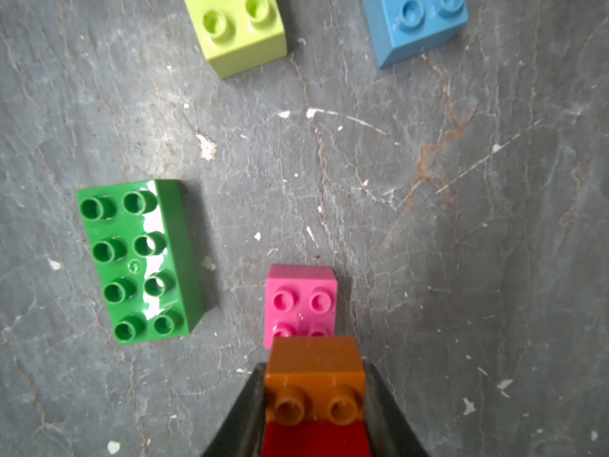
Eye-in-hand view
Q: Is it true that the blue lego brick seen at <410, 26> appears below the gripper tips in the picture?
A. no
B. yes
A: A. no
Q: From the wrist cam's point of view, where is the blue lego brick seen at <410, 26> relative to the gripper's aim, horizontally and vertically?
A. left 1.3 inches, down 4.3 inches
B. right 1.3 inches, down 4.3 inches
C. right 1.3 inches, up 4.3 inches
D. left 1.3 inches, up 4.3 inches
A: C. right 1.3 inches, up 4.3 inches
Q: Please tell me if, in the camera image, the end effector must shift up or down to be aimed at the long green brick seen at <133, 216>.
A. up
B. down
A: A. up
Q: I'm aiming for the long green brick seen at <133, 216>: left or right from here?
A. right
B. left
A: B. left
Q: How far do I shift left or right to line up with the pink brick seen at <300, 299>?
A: Left 0.4 inches
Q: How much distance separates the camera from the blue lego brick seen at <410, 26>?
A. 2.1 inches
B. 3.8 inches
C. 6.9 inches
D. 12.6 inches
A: B. 3.8 inches
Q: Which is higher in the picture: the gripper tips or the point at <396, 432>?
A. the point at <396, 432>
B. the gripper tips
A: B. the gripper tips
